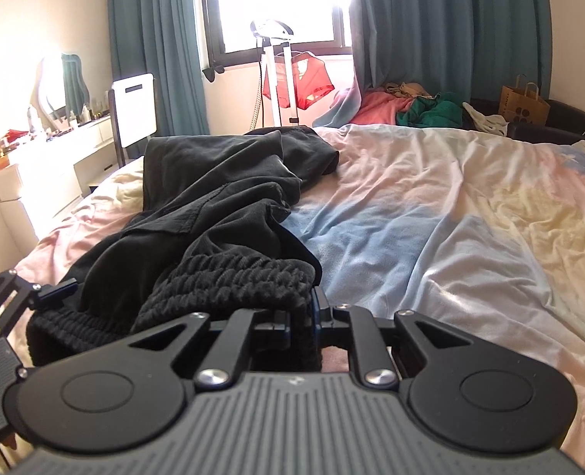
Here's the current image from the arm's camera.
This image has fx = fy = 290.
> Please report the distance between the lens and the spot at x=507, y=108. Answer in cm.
Somewhere near 119.1 centimetres.
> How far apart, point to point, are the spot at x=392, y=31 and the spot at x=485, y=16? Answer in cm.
About 66.4 centimetres.
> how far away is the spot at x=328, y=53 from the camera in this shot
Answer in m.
Close to 1.553 metres.
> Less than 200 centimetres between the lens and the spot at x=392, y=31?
yes
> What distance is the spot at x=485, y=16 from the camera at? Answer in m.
Looks like 1.049 metres.
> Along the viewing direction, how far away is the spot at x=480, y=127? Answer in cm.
That's 108.4 centimetres.
